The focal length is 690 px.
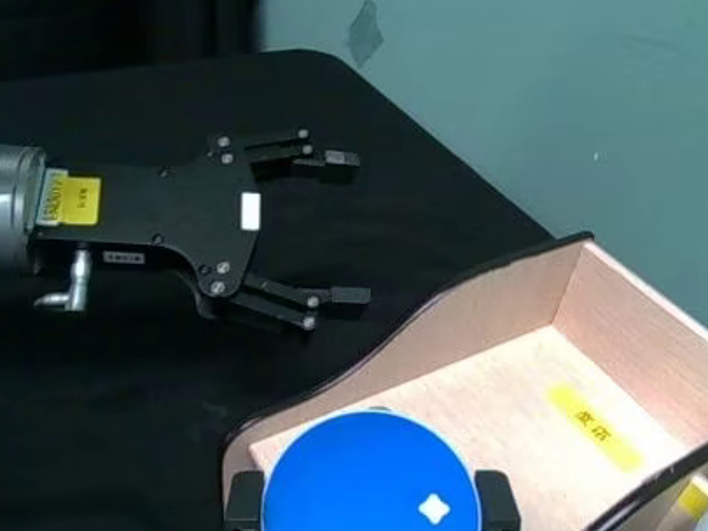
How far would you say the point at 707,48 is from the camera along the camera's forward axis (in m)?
0.430

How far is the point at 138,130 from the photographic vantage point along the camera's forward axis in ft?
2.090

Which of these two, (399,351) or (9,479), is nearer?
(399,351)

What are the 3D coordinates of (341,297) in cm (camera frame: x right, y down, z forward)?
(-0.6, 1.5, 30.9)

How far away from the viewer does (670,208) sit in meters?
0.482

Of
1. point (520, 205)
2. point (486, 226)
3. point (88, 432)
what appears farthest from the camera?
point (520, 205)

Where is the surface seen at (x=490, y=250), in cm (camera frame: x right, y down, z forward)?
(10.8, -1.2, 55.2)

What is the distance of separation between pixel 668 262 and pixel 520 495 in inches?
11.20

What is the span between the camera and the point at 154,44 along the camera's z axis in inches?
36.96

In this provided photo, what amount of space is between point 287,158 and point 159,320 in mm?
167

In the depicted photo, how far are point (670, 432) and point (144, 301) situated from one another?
32.5 cm

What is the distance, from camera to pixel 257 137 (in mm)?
344

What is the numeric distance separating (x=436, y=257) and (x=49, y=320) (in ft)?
0.924

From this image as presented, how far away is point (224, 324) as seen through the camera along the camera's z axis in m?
0.453

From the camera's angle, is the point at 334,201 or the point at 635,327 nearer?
the point at 635,327

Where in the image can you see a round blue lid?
(371, 516)

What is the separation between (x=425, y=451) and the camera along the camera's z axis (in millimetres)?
153

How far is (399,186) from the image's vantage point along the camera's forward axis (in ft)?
2.006
